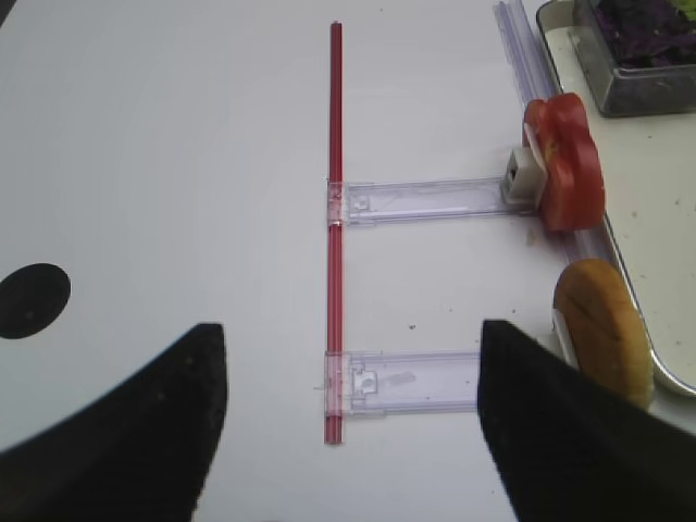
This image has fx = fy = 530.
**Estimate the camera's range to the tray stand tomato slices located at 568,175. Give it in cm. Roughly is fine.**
Looking through the camera, the tray stand tomato slices located at 568,175 is about 33 centimeters away.

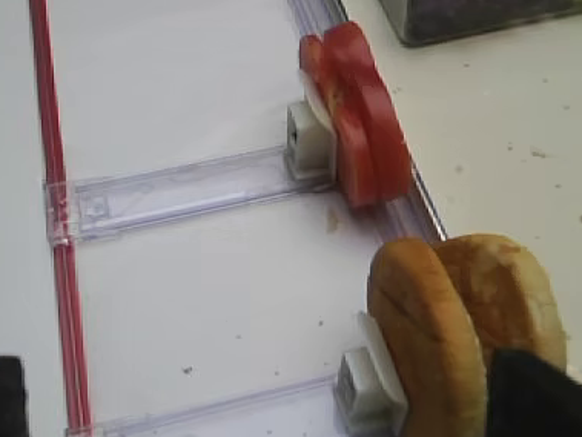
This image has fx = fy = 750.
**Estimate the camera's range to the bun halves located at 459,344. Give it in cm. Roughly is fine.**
Looking through the camera, the bun halves located at 459,344 is about 26 centimeters away.

